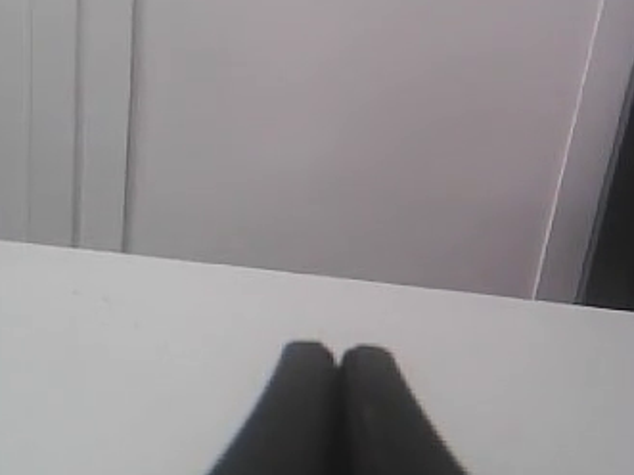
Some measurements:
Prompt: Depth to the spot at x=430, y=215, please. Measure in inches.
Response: It's 47.7in away.

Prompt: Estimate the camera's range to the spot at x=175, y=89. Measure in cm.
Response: Estimated at 114.3cm.

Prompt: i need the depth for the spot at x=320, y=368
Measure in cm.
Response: Its depth is about 10.9cm.

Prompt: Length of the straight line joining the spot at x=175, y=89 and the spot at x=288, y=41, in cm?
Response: 15.1cm or so.

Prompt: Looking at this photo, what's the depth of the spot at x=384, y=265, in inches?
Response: It's roughly 49.1in from the lens.

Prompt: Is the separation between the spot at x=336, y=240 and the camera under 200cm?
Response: yes

